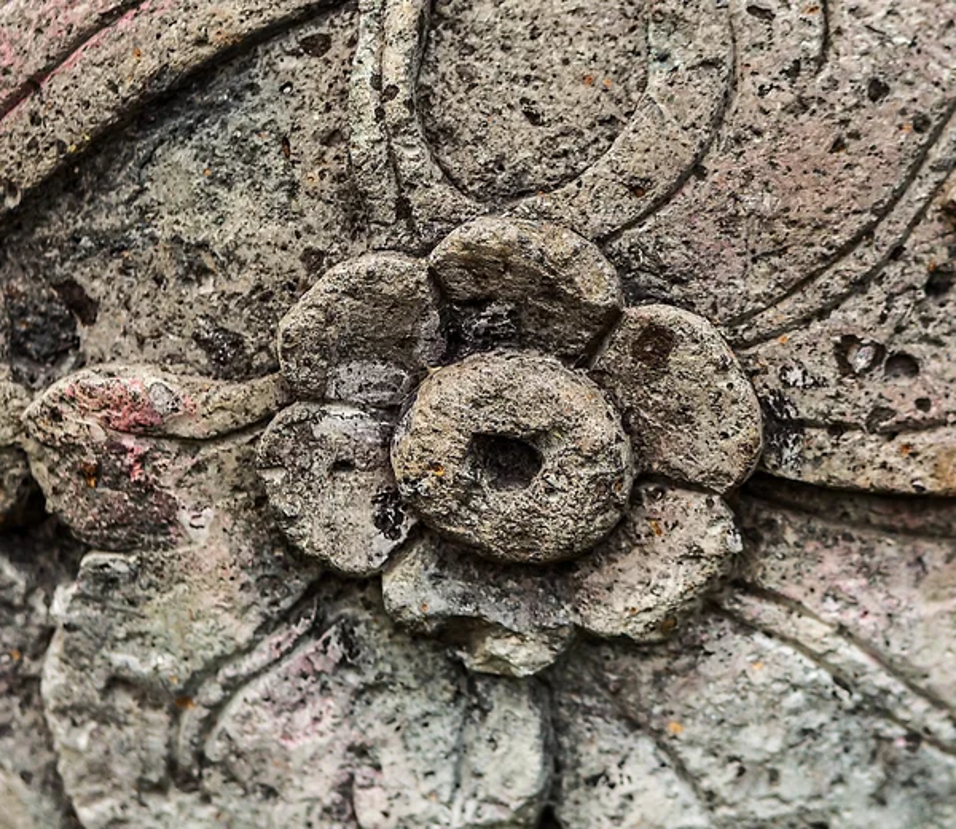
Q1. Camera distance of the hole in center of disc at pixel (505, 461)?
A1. 0.520 m.

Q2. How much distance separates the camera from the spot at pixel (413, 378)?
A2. 0.529 m.

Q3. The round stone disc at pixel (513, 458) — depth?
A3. 0.520 m.

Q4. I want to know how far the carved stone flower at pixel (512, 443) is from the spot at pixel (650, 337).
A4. 0.063 m.

